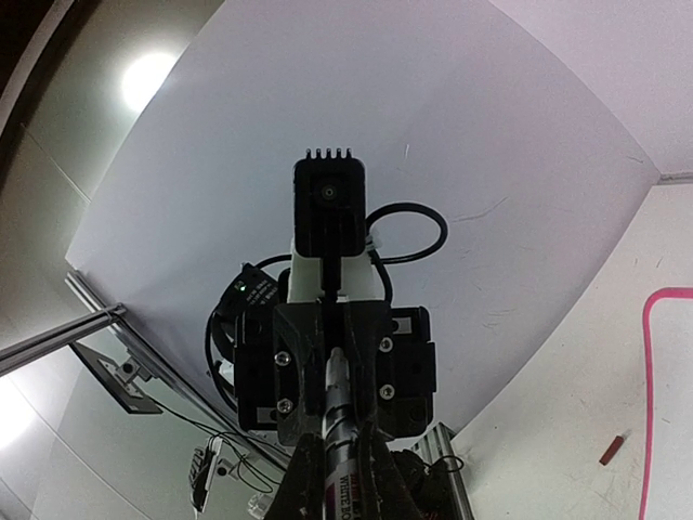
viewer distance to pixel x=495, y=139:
25.7 inches
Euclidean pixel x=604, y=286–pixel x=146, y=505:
72.7 inches
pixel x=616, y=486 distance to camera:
11.8 inches
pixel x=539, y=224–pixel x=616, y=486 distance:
19.8 inches
